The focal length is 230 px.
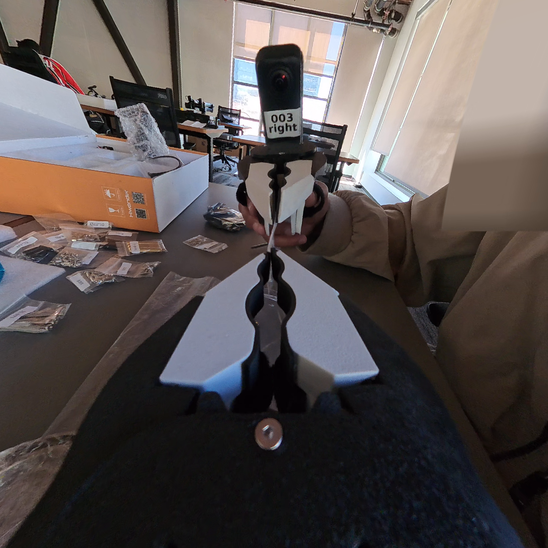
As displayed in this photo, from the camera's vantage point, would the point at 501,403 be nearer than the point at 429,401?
No

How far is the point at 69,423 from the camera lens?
0.503ft

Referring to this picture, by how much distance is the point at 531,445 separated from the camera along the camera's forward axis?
0.633ft

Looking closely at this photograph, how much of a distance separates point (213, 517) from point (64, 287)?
1.001 ft

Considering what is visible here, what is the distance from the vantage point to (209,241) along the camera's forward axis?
1.270 feet

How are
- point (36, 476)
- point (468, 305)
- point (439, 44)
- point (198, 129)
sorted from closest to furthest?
1. point (36, 476)
2. point (468, 305)
3. point (198, 129)
4. point (439, 44)

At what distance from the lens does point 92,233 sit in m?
0.335

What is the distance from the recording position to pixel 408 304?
42.3cm

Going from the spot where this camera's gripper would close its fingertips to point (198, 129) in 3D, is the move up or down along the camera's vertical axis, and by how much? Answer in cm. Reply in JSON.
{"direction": "up", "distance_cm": 134.3}

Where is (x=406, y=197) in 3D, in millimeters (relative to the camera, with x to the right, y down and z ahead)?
(1869, -1078, 3247)

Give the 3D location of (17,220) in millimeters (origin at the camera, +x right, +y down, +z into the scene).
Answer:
(-390, -81, 350)

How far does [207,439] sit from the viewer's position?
49 millimetres

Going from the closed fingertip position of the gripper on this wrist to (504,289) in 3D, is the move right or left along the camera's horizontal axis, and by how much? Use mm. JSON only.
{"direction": "right", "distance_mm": 249}

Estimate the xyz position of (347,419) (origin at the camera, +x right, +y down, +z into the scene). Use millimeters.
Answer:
(17, 33, 52)

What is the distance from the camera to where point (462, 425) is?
19.7 cm

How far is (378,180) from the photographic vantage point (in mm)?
4192

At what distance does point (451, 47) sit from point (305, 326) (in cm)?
438.1

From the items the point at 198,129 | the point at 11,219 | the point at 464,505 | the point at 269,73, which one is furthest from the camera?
the point at 198,129

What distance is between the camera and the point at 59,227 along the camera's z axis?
0.333 meters

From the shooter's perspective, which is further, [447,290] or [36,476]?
[447,290]

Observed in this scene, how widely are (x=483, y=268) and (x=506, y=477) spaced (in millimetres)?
220

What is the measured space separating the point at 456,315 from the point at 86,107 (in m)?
3.187

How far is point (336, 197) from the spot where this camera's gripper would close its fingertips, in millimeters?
225

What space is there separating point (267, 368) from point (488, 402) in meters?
0.230

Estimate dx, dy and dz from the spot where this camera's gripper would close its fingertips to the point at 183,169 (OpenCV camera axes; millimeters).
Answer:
(-175, -187, 293)

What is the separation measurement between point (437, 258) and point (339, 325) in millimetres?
373
